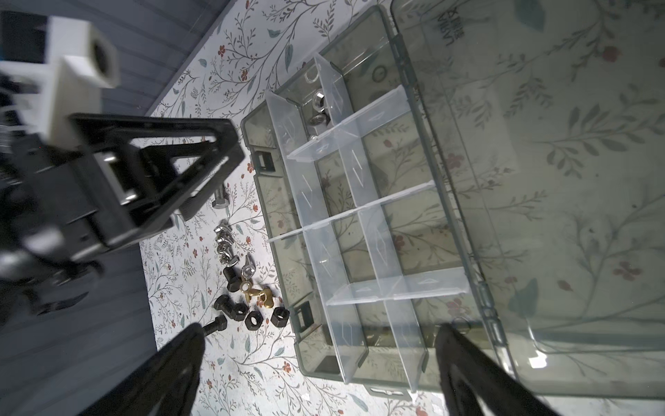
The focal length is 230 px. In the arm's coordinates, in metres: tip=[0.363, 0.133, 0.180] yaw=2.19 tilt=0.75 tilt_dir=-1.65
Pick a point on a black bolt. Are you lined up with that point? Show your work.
Black bolt: at (218, 325)
Where the gripper would land if lowered vertically: (417, 253)
Gap right in the image: about -0.333 m
Gap up in the image: about -0.159 m
Image right, in the arm's axes = (cos(yaw), sin(yaw)) = (cos(2.19), sin(2.19)) = (-0.580, 0.814)
Image up, in the arm's axes = (-sin(yaw), cos(yaw)) = (-0.814, -0.580)
Move = gap right * image right + gap up * image up = -0.333 * (-0.580, 0.814) + (-0.159) * (-0.814, -0.580) = (0.323, -0.179) m
New position = tip + move = (0.363, 0.133) + (0.323, -0.179) = (0.686, -0.046) m
Distance to move = sqrt(0.323^2 + (-0.179)^2) = 0.369 m
Lined up (within 0.02 m)? 0.369 >= 0.02, so no
